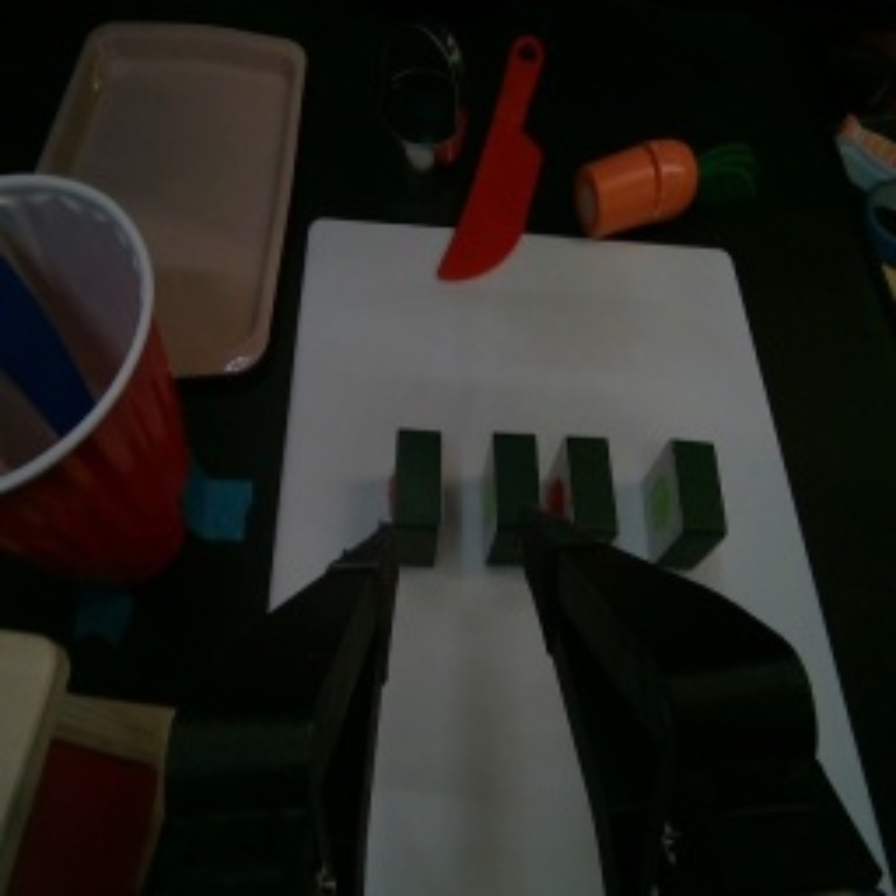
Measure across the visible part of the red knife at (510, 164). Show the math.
Actual span ≈ 3.4 cm
Edges: (483, 156), (536, 173)
Span in pixels = √((536 - 483)² + (173 - 156)²) = 56 px
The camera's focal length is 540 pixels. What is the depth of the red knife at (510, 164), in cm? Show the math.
Distance = focal length × actual span / span in pixels = 540 × 3.4 / 56 = 32.8 cm
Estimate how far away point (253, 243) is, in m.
0.303
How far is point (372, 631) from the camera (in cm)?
11.5
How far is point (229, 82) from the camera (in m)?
0.348
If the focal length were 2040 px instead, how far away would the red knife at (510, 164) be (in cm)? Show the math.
Distance = focal length × actual span / span in pixels = 2040 × 3.4 / 56 = 123.9 cm
